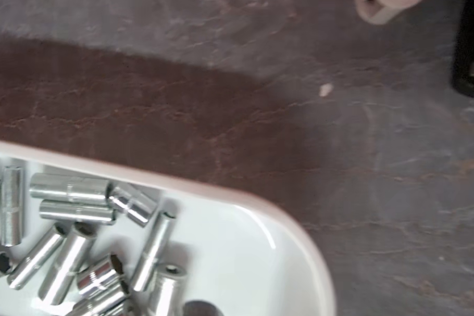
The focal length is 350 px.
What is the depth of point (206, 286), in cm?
21.9
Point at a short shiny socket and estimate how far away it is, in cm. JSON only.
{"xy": [126, 198], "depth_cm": 20.9}
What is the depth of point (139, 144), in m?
0.22
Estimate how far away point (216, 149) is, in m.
0.21
